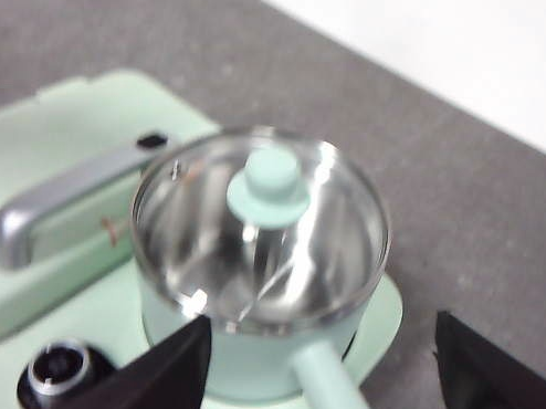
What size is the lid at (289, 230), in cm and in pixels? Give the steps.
Real size ≈ 15.3 cm
Edges: (133, 230), (388, 230)
Size in pixels = 388 - 133 = 255 px
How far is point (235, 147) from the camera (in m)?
0.353
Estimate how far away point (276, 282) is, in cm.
35.2
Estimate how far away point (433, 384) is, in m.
0.408
